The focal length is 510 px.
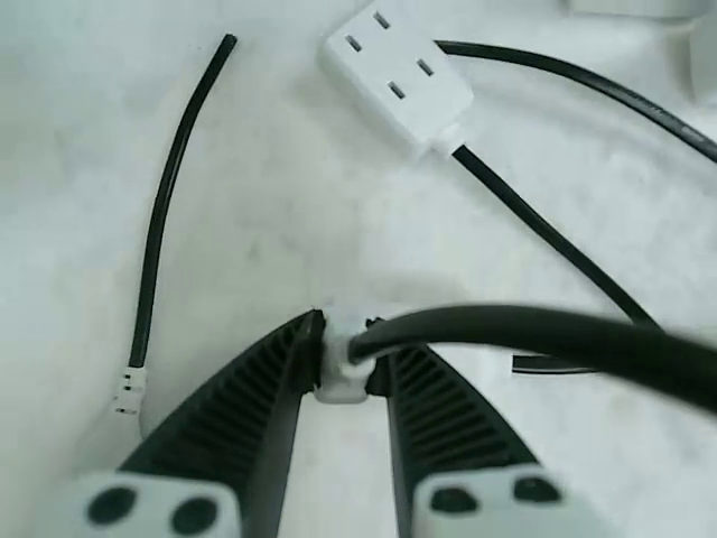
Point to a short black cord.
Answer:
(173, 169)

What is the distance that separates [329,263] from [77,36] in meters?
0.150

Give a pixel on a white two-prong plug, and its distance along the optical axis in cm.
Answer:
(337, 379), 12.2 cm

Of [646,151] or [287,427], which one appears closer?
[287,427]

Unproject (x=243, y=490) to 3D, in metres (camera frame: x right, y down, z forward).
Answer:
(-0.017, 0.035, 0.079)

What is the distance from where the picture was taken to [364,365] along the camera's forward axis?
0.117 meters

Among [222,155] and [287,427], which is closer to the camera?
[287,427]

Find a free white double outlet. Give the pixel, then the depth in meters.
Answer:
[397, 72], 0.167 meters

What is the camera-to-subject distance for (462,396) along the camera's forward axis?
0.101m

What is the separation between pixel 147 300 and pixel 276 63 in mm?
104

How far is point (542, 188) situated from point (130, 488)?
15.2 cm

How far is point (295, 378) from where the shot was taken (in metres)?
0.113

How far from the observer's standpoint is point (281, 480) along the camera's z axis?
0.336 ft

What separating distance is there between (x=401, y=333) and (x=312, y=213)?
109 millimetres

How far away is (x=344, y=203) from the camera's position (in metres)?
0.184

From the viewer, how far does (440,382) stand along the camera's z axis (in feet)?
0.346

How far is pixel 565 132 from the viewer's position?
18.0cm

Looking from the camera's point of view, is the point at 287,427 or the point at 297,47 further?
the point at 297,47

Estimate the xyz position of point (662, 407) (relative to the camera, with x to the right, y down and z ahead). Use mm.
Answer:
(95, 45, 157)

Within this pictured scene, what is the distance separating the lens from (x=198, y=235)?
0.620 ft
